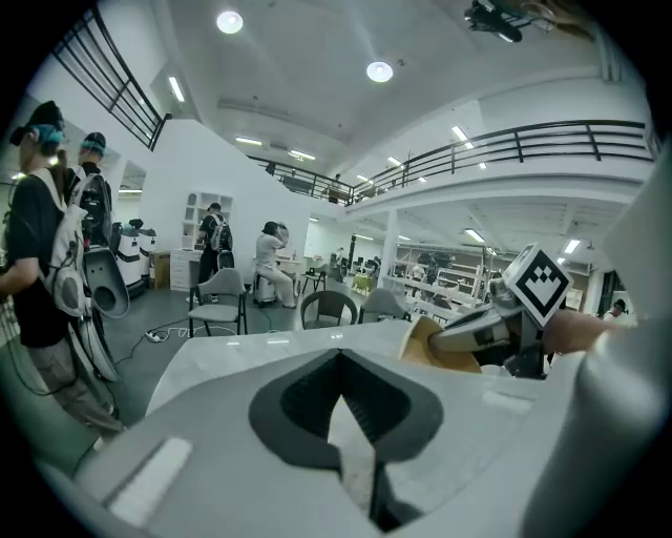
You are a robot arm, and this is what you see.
1. depth check: the spot at pixel x=312, y=148 vs the container at x=426, y=342, which is farther
The spot at pixel x=312, y=148.
2. What's the 3D distance the container at x=426, y=342 to the spot at pixel x=246, y=261? Measure in feet.
About 11.3 ft.
3. Of the spot at pixel x=400, y=332 and the spot at pixel x=297, y=206, which one is farther from the camera?
The spot at pixel x=297, y=206.
4. Which lies at the greater depth: the spot at pixel x=353, y=127 or the spot at pixel x=197, y=229?
The spot at pixel x=353, y=127.
5. is the spot at pixel x=265, y=295 further away than 3 ft from cam
Yes.
6. What depth does the camera see the spot at pixel x=246, y=261 at? Measure in feet.
About 9.8 ft.
7. Determine the distance from the spot at pixel x=353, y=127 to the spot at pixel x=400, y=332. Measure in feet.
About 21.6 ft.
